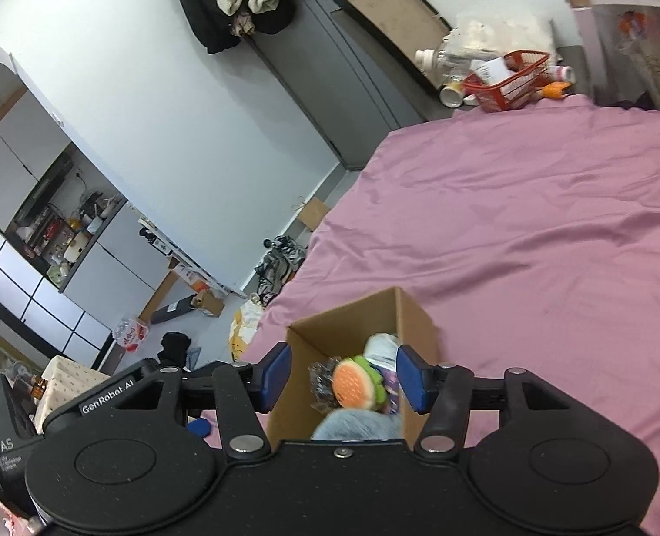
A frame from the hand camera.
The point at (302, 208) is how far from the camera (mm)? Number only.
1618
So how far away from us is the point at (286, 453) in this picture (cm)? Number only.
5.5
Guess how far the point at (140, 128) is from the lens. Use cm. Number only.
110.7
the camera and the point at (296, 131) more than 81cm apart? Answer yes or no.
yes
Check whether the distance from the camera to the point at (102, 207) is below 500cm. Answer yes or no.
yes
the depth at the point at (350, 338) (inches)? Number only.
15.0
